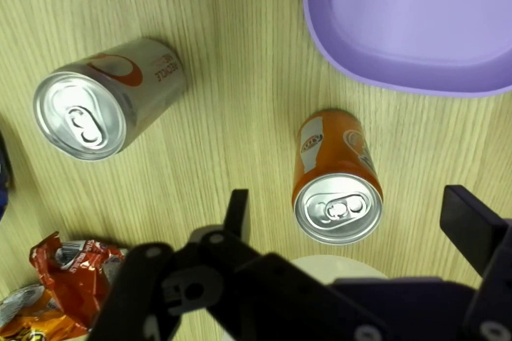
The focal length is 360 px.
Question: From this photo, how wide is the silver Coke can @ (x=109, y=99), in cm? Number only.
Answer: 5.4

